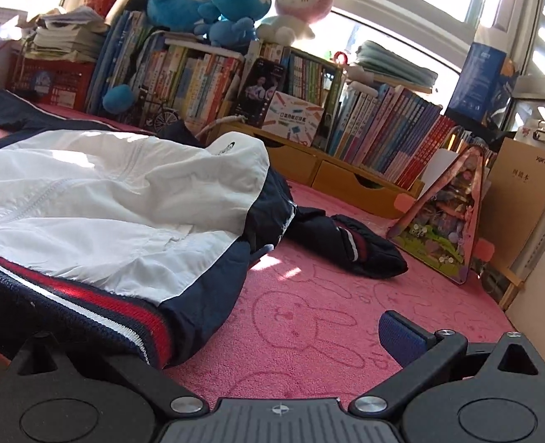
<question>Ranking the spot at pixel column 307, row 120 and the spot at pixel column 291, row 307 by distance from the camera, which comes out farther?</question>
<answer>the spot at pixel column 307, row 120</answer>
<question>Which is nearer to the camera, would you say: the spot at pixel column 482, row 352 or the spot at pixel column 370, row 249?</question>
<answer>the spot at pixel column 482, row 352</answer>
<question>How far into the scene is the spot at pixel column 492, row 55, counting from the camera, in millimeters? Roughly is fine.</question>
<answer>533 mm</answer>
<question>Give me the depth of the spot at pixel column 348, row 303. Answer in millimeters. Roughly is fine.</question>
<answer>312 mm</answer>
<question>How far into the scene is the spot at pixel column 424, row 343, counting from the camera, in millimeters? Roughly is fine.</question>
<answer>89 mm</answer>
